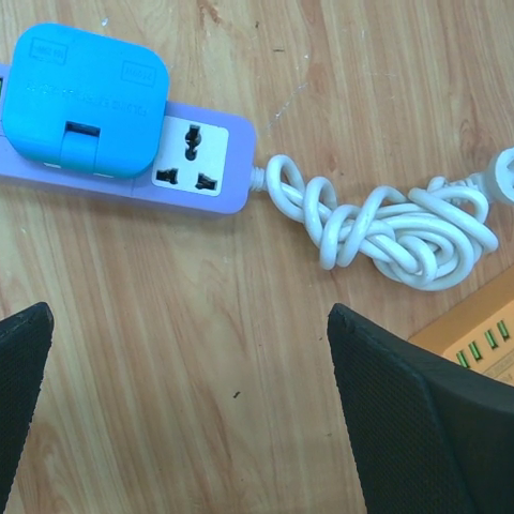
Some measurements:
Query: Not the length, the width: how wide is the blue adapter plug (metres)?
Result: Around 0.064 m
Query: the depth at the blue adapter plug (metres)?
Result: Around 0.193 m
